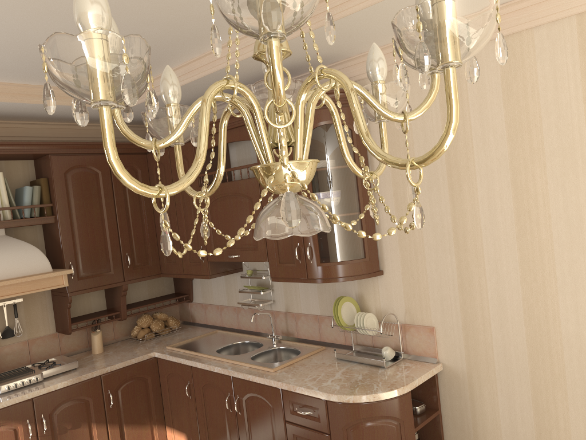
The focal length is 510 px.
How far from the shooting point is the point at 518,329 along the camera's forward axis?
2.35 meters

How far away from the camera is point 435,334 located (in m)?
2.64

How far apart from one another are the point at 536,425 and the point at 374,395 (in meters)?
0.76

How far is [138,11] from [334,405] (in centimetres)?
194

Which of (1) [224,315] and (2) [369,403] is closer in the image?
(2) [369,403]

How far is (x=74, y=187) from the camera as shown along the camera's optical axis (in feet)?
11.3

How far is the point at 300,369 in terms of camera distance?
2.78 meters

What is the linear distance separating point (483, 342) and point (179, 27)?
2073 millimetres

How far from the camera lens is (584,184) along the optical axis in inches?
82.5

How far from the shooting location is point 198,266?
139 inches

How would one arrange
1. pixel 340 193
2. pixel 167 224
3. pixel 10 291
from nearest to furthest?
pixel 167 224 → pixel 340 193 → pixel 10 291

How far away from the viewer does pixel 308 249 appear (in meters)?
2.77

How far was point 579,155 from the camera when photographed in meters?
2.10

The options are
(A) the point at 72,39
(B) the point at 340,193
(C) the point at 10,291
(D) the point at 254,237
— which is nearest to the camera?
(A) the point at 72,39

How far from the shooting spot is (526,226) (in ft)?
7.45

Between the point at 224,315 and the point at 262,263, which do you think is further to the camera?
the point at 224,315

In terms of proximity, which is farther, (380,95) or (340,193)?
(340,193)

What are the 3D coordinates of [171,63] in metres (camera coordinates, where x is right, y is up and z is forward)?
(-0.69, 0.88, 2.87)

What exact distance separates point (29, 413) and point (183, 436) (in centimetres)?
96

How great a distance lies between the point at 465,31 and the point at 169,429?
3.54m

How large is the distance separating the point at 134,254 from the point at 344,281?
5.73 ft

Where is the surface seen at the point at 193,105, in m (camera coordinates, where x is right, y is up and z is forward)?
(-0.13, 0.14, 0.64)

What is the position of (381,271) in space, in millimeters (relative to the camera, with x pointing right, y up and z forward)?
(491, -288, 2820)
